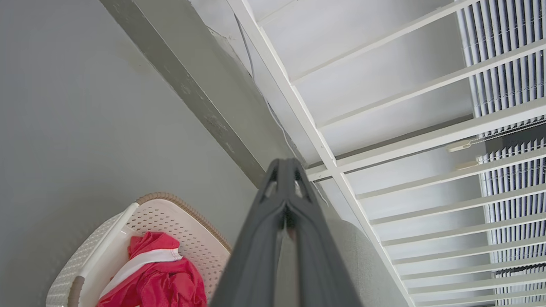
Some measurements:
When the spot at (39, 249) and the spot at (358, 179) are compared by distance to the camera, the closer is the spot at (39, 249).
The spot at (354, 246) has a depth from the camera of 63.5 centimeters.
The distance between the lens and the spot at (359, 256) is 61.8 centimeters.
